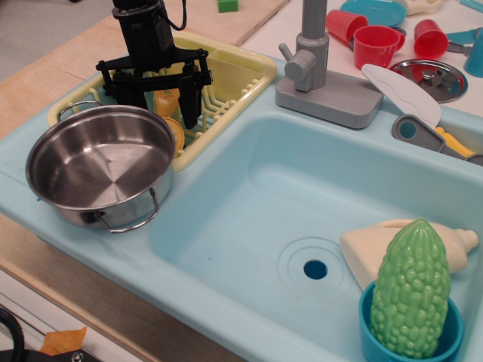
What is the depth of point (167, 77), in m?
0.413
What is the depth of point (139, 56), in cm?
39.5
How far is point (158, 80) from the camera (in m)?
0.412
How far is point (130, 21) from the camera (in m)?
0.378
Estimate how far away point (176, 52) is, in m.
0.410
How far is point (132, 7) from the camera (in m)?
0.372
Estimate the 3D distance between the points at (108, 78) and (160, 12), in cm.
7.7
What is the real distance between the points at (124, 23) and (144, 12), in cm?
2.4
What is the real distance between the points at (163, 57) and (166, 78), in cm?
2.0
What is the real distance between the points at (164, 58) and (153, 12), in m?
0.041
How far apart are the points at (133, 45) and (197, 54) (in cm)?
5.4
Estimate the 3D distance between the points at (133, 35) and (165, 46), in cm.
3.2
